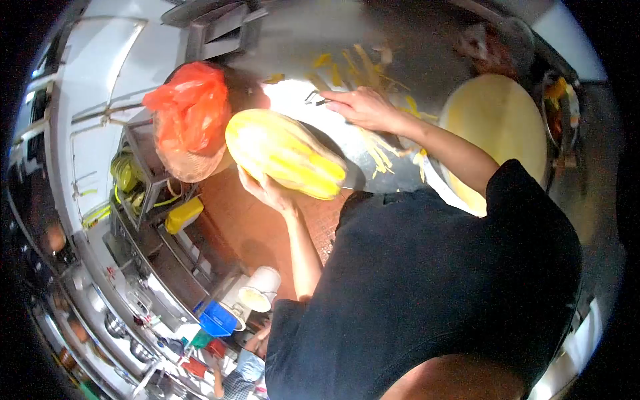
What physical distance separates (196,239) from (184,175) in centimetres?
201.0

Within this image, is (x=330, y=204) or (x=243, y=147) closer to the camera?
(x=243, y=147)

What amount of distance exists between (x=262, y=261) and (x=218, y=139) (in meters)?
1.558

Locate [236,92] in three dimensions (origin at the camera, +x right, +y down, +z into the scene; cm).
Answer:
(-26.0, -33.6, 54.7)

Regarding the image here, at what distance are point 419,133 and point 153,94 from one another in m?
0.770

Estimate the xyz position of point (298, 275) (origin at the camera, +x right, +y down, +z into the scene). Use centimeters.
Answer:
(-4.9, 18.1, 45.9)

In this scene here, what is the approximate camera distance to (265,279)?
163.3 cm

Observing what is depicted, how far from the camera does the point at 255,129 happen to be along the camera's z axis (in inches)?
15.71

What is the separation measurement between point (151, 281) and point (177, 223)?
4.285 ft

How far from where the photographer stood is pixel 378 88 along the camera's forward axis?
465mm

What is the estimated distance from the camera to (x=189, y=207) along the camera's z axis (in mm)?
1713

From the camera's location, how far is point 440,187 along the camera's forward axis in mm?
514

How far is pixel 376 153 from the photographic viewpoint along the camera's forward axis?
1.744ft

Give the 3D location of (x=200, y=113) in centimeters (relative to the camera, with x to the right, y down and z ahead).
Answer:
(-27.9, -20.1, 39.4)

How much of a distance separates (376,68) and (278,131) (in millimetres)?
313

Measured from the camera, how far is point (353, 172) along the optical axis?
579 millimetres

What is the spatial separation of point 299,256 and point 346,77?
471mm

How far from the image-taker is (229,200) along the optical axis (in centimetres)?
173.4

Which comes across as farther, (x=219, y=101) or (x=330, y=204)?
(x=330, y=204)

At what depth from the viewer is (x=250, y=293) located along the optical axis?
5.270ft
